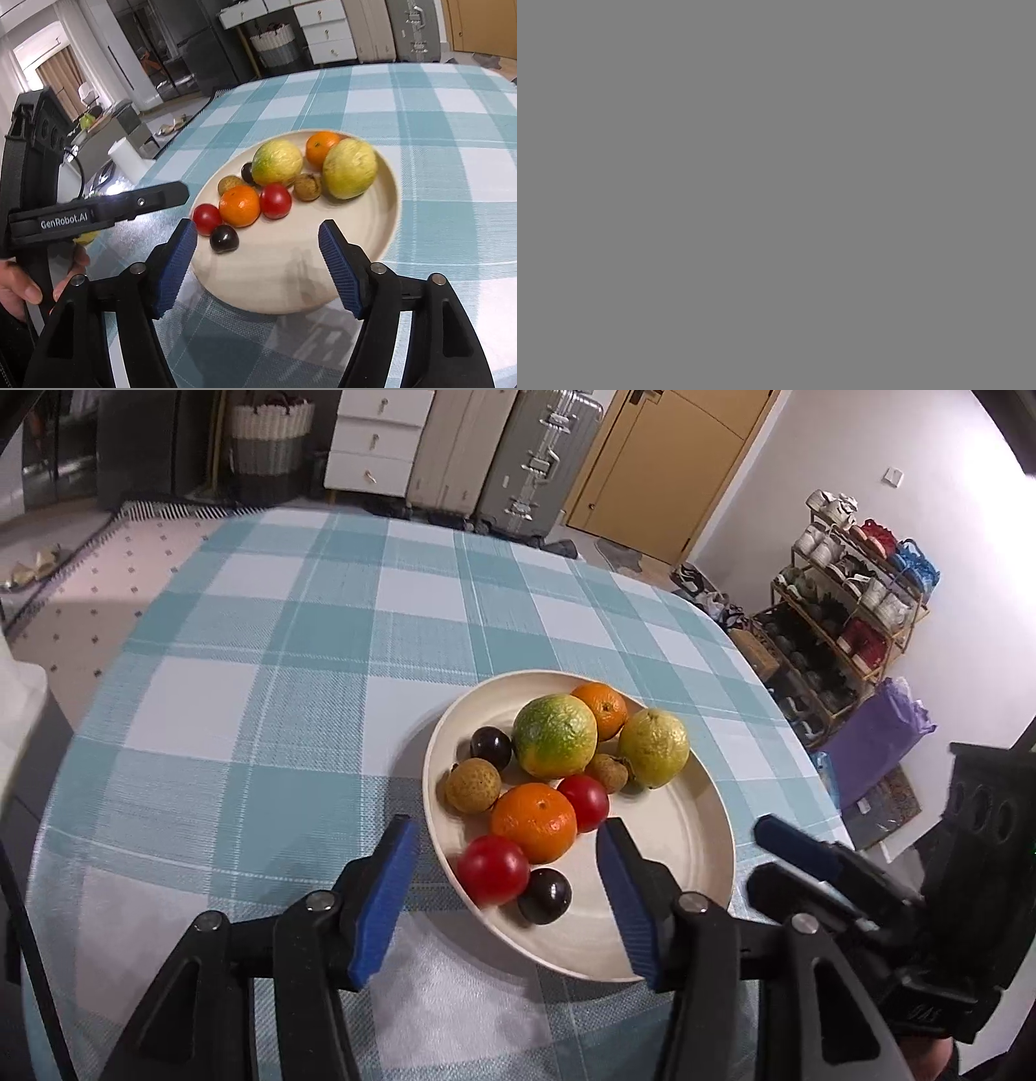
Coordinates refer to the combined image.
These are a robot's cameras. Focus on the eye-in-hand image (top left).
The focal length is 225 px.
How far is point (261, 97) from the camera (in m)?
0.449
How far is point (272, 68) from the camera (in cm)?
170.8
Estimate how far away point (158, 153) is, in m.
1.670
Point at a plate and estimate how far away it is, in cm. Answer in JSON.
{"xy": [375, 237], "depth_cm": 14.6}
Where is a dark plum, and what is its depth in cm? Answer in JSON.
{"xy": [223, 238], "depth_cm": 18.4}
